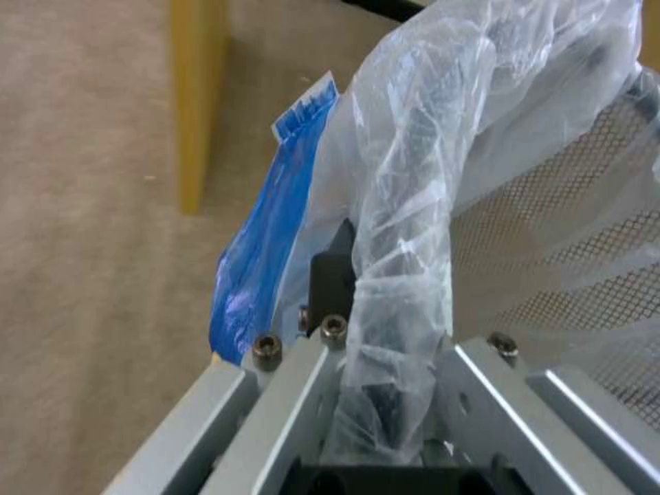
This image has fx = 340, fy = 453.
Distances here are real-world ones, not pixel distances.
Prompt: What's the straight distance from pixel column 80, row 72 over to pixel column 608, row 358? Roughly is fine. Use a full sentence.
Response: The distance from pixel column 80, row 72 to pixel column 608, row 358 is 74 cm.

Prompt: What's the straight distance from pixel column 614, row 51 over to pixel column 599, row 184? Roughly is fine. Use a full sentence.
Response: The distance from pixel column 614, row 51 to pixel column 599, row 184 is 7 cm.

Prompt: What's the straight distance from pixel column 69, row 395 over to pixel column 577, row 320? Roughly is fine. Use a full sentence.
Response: The distance from pixel column 69, row 395 to pixel column 577, row 320 is 50 cm.

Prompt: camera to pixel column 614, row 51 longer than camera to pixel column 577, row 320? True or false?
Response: False

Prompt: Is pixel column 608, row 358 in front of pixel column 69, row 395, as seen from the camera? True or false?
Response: True

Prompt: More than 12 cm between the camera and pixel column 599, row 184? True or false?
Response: True

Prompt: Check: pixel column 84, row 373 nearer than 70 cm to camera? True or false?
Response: True

